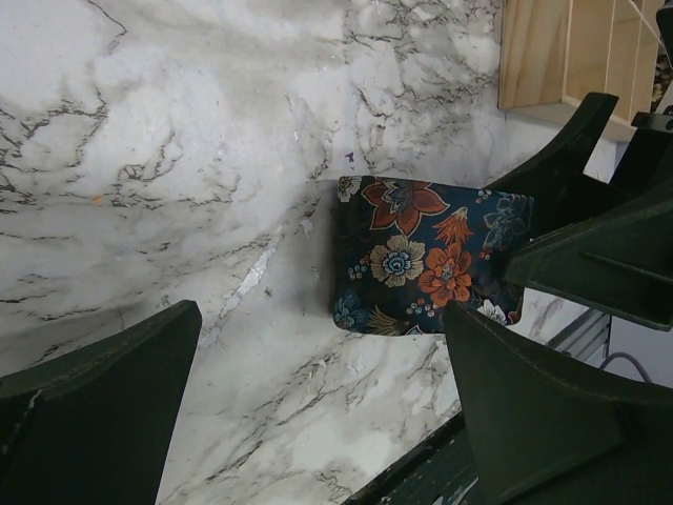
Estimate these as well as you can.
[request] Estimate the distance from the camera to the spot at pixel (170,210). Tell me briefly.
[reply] Approximately 6.2 in.
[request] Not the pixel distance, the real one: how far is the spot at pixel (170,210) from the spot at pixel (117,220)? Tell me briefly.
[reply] 0.8 in or so.
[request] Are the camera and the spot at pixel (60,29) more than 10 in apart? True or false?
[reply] false
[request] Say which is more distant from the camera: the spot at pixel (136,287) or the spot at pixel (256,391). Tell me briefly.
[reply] Looks like the spot at pixel (256,391).
